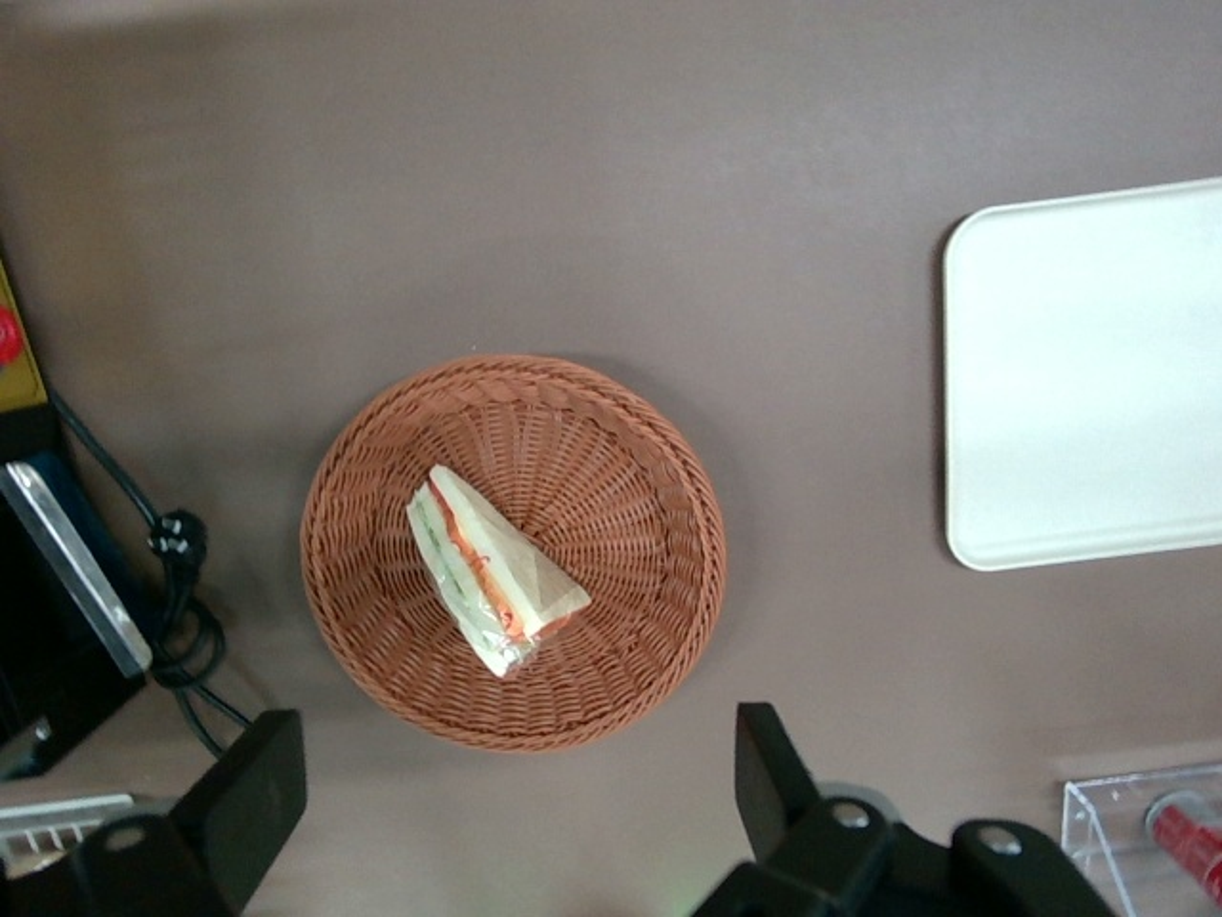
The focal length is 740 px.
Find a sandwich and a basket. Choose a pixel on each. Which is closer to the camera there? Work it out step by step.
Sandwich: at (493, 570), depth ≈ 47.0 cm
Basket: at (631, 631), depth ≈ 56.8 cm
Depths: 47.0 < 56.8
Closer: sandwich
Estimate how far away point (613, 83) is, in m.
0.484
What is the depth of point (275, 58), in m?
0.479
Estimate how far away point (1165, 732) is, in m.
0.612
